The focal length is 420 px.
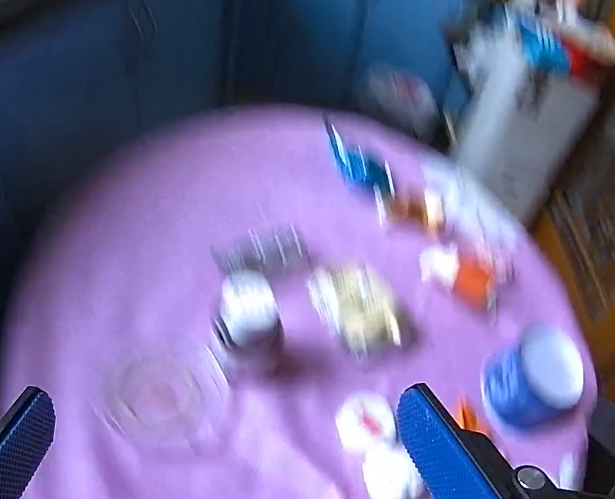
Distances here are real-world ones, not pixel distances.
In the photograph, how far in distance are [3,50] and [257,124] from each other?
0.34m

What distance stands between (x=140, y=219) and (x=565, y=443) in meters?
0.45

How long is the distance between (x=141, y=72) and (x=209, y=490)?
0.69 meters

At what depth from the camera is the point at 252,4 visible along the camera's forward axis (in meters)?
1.47

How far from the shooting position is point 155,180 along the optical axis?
0.42 m

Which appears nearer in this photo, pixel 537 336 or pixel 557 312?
pixel 537 336

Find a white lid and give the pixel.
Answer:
[249,310]

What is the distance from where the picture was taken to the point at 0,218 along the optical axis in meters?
0.35

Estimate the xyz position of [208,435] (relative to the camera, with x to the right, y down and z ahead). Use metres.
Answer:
(-0.061, 0.121, 0.246)

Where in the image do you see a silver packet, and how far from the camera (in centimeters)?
[264,250], 34.2 centimeters

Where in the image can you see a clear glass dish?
[159,395]

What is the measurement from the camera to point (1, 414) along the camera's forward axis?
0.21 m

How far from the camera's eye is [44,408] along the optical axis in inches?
3.42

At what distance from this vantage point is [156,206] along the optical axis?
390mm

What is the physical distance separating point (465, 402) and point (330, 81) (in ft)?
5.33

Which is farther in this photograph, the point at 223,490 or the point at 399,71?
the point at 399,71

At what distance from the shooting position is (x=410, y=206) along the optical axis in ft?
1.36

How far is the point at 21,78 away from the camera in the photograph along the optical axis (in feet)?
1.10

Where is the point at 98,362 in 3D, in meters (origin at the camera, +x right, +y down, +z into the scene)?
(-0.148, 0.081, 0.263)

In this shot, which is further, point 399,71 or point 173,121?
point 399,71
